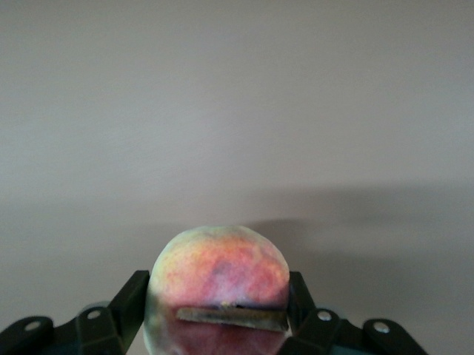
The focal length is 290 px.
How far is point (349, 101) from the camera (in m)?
0.221
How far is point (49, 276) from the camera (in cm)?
25.9
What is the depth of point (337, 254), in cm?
22.5
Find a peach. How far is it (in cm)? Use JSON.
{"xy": [211, 266], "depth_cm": 12.7}
